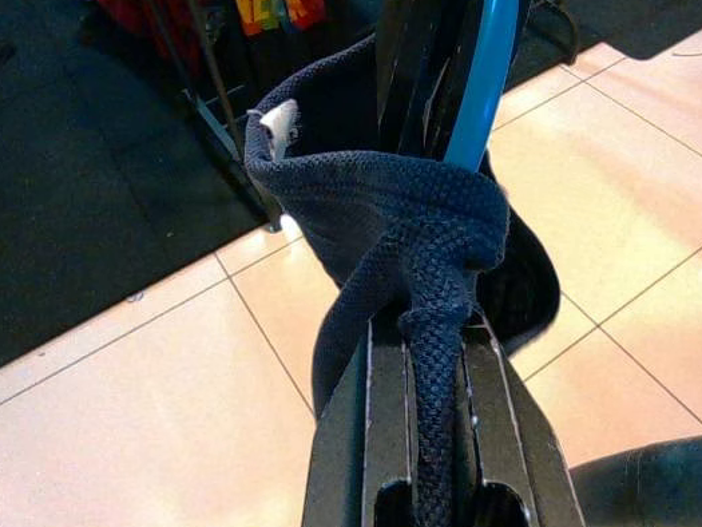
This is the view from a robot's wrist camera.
Straight-line distance, the knitted navy garment seen at 391,213 to pixel 602,343: one hundred five centimetres.
In this image, the depth of pixel 195,8 is roughly eighty-five centimetres.
The camera depth at pixel 56,343 is one hundred seven centimetres.
The camera is separated from the knitted navy garment seen at 391,213 by nine centimetres.
The camera depth at pixel 405,510 is seven centimetres.
